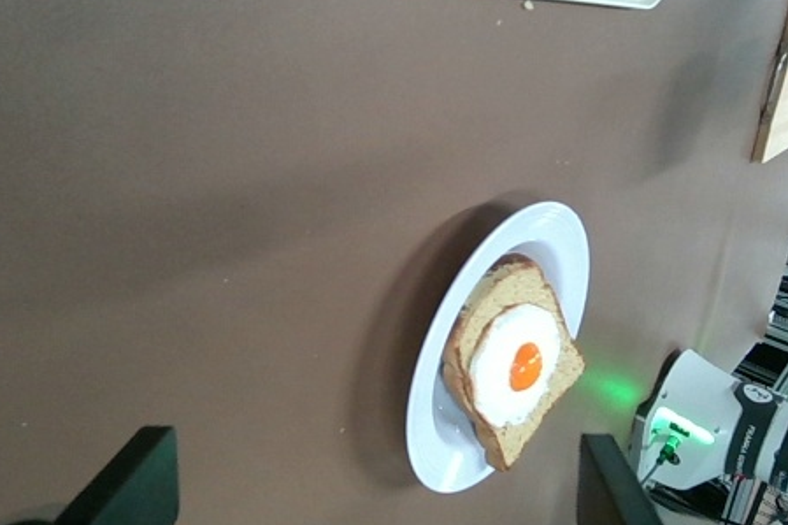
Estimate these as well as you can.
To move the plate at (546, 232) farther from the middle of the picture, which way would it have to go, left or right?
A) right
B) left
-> A
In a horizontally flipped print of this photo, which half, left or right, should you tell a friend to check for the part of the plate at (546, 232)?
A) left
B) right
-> A
